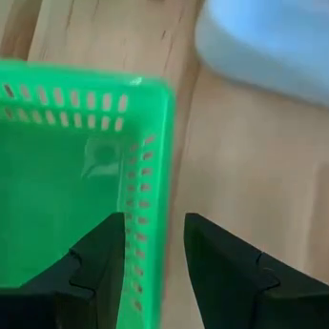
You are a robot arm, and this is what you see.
1. Does the end effector have to travel left to line up with the whitish basket at column 320, row 48?
No
2. How far must I push the gripper forward so the fingertips line up with the whitish basket at column 320, row 48 in inches? Use a full sentence.
The approach-axis offset between the TCP and the whitish basket at column 320, row 48 is 4.3 in.
3. Per the end effector's camera, does it need to go up or down to point at the whitish basket at column 320, row 48? Use a full sentence.
In image space, the end effector points at the whitish basket at column 320, row 48 after moving up.
